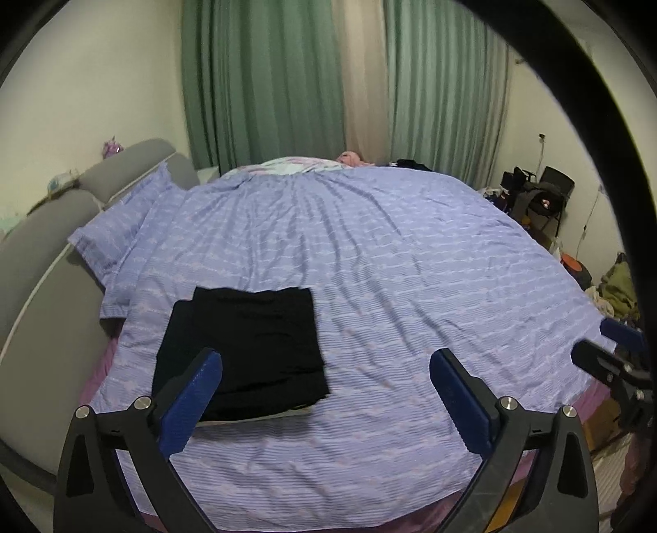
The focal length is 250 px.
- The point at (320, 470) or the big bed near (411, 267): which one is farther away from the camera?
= big bed near (411, 267)
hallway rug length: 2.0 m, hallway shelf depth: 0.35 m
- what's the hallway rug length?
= 2.0 m
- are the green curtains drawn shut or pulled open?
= The green curtains are drawn shut.
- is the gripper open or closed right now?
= It's open
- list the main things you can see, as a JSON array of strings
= ["bed", "striped bedsheet", "pillow", "folded black cloth", "grey padded headboard", "green curtains", "black chair", "gripper jaws"]
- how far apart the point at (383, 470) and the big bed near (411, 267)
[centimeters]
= 57.6
